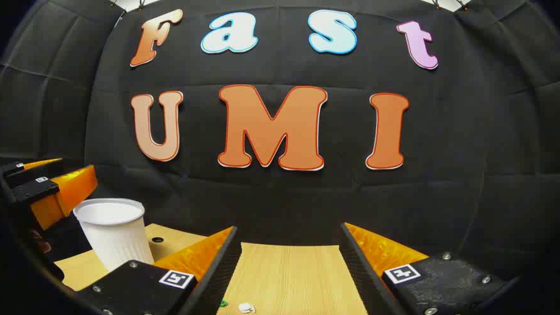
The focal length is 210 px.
From where the camera stands, is the light wooden desktop at (294, 284) or pixel (142, 30) closer?
the light wooden desktop at (294, 284)
From where the camera stands, is pixel (377, 137) or pixel (189, 224) closer?
pixel (377, 137)
Estimate the distance that separates the light wooden desktop at (294, 284) and pixel (189, 224). Use cm.
45.6 cm
I want to know how far pixel (168, 9) is from the camera. Use cm.
60.5 cm
How far into the scene is pixel (316, 122), counting from the camera in cm?
61.0 cm
Measure how far pixel (355, 215) and pixel (142, 30) are from each other. Use cm.
130.1 cm
